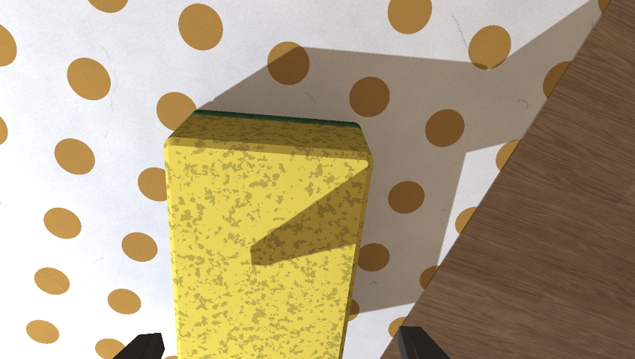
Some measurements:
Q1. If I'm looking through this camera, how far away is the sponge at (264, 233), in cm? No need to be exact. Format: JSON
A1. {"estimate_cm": 14}

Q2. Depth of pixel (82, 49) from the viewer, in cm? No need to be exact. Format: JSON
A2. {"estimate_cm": 15}

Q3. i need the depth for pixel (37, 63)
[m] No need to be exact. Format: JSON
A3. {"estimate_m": 0.15}

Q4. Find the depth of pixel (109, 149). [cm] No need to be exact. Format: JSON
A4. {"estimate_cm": 16}

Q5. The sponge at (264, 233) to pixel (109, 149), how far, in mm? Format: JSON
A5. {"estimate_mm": 75}

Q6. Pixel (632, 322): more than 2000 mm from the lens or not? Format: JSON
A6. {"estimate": false}

